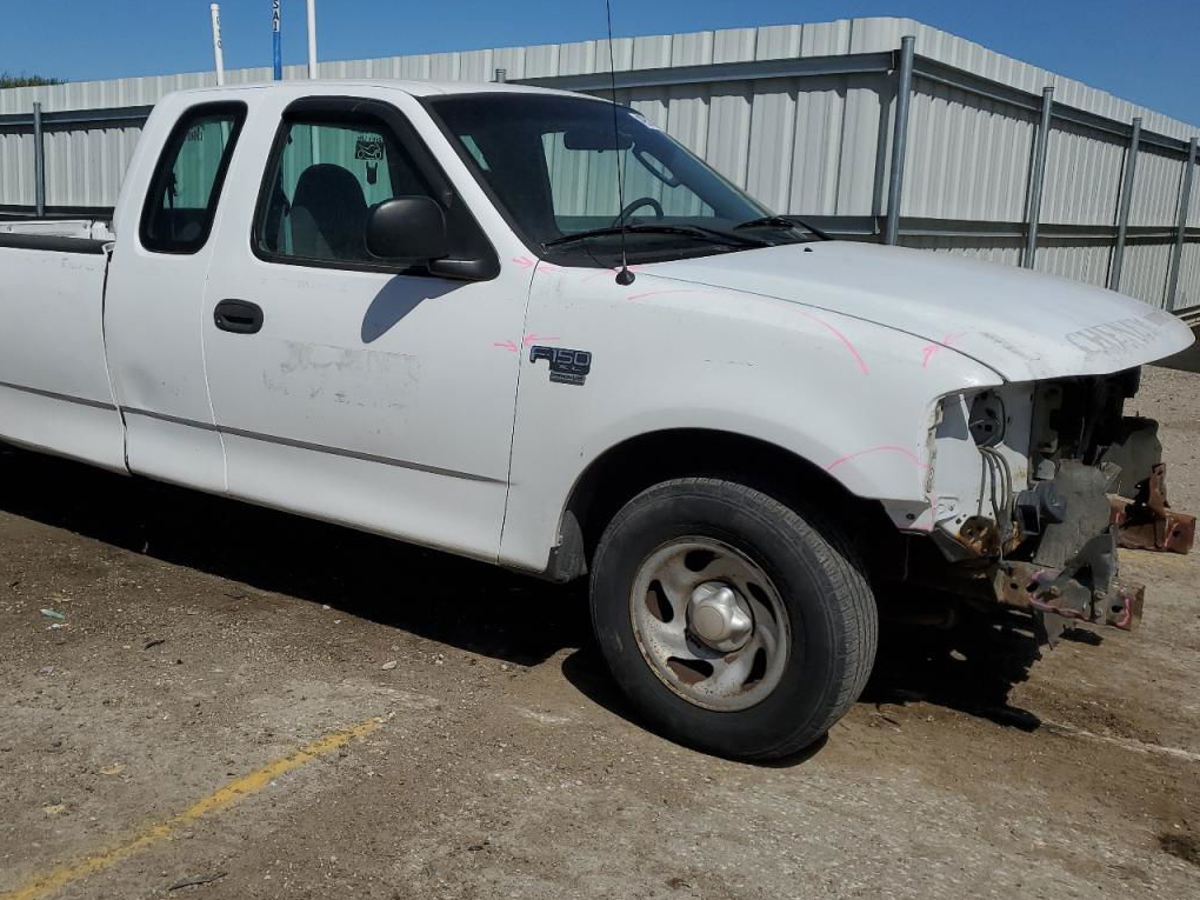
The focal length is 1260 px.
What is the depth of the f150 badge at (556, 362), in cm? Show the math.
Endpoints: (528, 360), (590, 368)
Real size ≈ 20.1 cm
Size in the image = √((590 − 528)² + (368 − 360)²) = 63 px
Distance from the camera = focal length × real size / size in the image = 1260 × 20.1 / 63 = 402.0 cm
